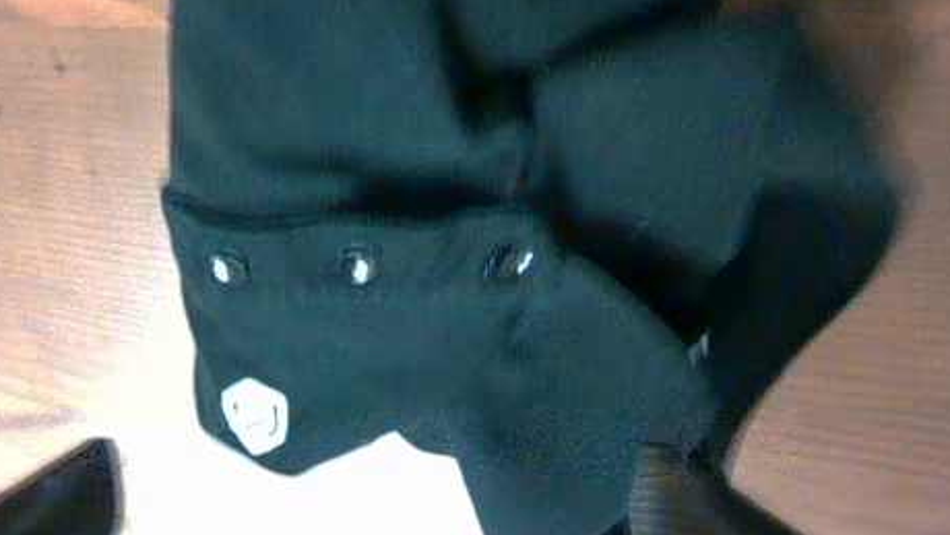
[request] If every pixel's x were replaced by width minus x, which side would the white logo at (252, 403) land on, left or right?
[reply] Right.
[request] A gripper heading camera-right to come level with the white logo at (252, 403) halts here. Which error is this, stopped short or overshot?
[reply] Overshot.
